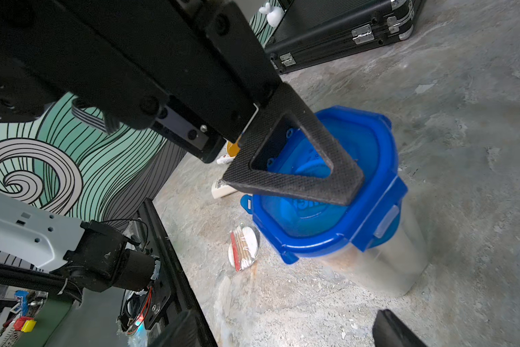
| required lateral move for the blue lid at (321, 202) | Right |
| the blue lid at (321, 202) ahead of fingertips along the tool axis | 2.7 centimeters |
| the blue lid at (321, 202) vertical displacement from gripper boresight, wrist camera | Up: 3.9 centimeters |
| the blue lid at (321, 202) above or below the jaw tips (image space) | Above |
